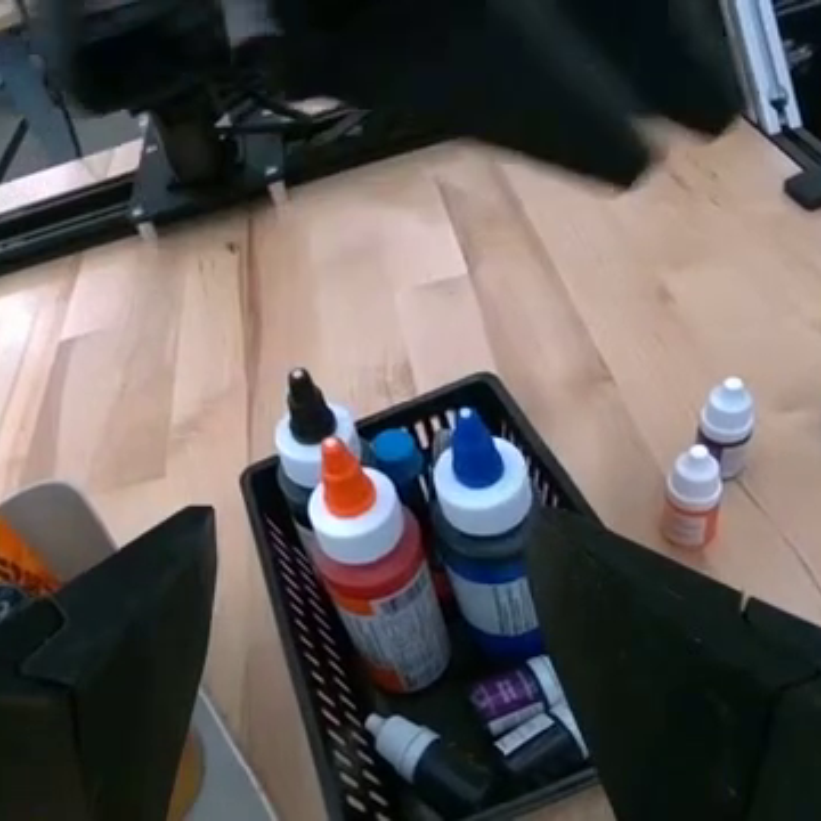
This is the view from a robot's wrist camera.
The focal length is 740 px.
<question>Dragging the mouse pointer from the black-tipped bottle @ <299, 443> to the small white bottle @ <696, 486> in this image, which way would it move, right or left?</question>
<answer>right</answer>
<question>Once the picture is given a quarter turn to the left, is the black-tipped bottle @ <299, 443> positioned lower or higher than the small white bottle @ <696, 486>?</question>
<answer>lower</answer>
